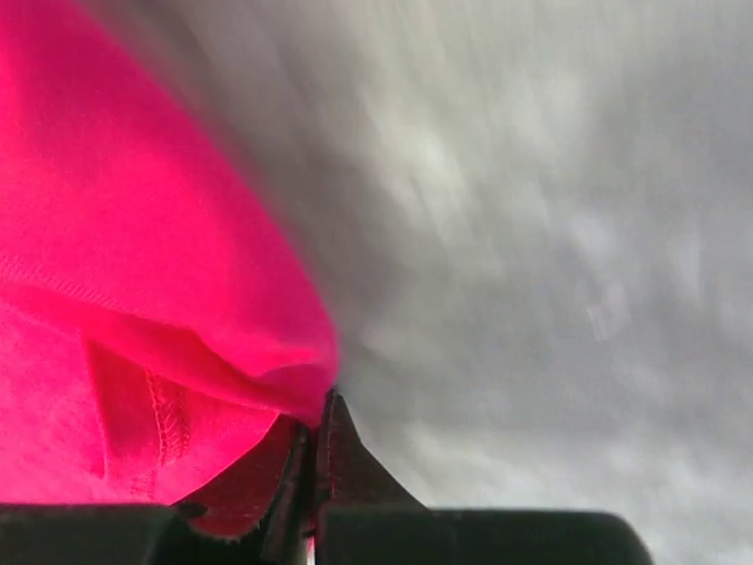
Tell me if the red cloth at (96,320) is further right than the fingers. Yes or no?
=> No
